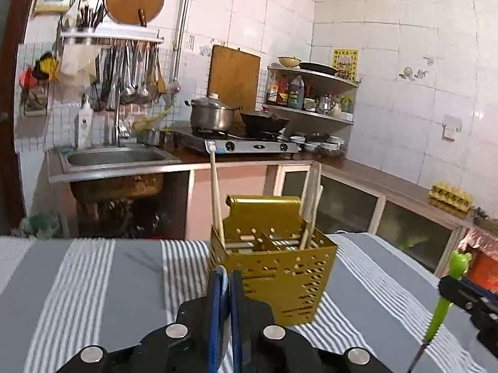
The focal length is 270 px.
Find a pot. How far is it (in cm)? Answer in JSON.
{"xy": [211, 114], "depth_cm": 135.2}
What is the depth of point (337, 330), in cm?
34.5
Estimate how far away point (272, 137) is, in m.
1.638
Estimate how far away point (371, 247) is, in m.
0.590
